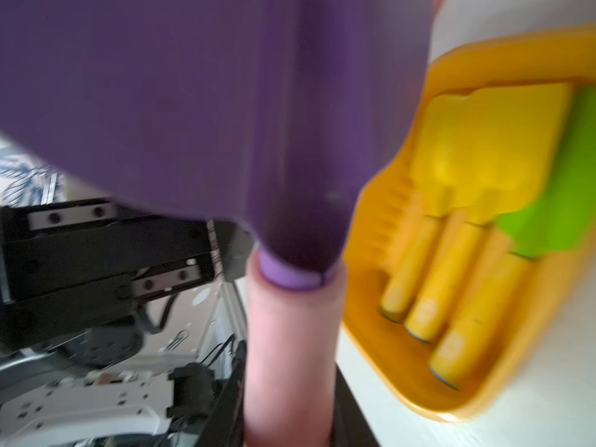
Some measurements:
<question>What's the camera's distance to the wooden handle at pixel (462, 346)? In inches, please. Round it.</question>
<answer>The camera is 8 inches from the wooden handle at pixel (462, 346).</answer>
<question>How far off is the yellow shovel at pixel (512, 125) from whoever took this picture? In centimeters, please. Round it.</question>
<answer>20 centimeters or so.</answer>
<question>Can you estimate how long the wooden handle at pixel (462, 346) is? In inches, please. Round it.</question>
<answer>It comes to about 4 inches.</answer>
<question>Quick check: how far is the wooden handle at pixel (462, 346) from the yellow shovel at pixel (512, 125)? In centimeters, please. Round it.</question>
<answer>My estimate is 16 centimeters.</answer>
